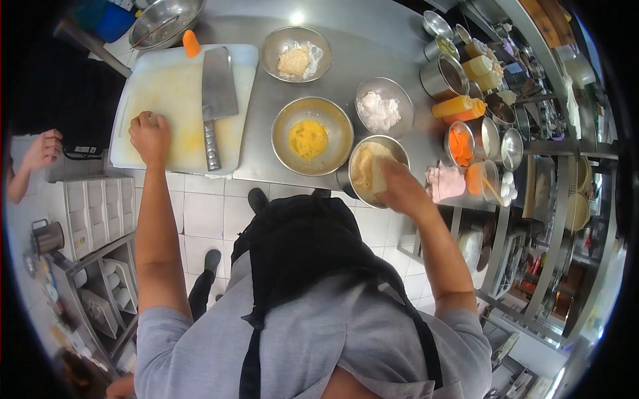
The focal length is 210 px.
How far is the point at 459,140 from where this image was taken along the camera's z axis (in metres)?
0.555

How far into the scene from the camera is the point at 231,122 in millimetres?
394

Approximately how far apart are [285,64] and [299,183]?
306 mm

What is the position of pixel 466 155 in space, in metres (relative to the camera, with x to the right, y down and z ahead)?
(0.510, -0.145, 0.568)

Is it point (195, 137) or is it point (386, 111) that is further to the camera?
point (386, 111)

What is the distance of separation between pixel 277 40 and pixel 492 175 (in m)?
0.884

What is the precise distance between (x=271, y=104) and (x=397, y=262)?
1.607 m

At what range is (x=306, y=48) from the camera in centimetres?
43.3

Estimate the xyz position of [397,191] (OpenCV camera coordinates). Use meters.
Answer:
(0.147, -0.010, 0.369)

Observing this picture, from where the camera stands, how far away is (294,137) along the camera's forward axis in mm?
458

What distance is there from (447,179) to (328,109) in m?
0.436

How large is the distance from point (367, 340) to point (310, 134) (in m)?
0.425

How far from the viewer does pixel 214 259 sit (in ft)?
4.067

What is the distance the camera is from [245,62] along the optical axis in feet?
1.280

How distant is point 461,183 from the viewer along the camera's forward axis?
1.928 ft

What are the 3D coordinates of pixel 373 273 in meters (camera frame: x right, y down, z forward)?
(0.083, 0.119, 0.293)

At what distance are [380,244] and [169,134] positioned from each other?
61.30 inches

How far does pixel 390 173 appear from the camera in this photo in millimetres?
395

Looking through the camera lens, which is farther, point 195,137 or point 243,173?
point 243,173

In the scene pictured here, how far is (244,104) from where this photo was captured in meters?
0.397
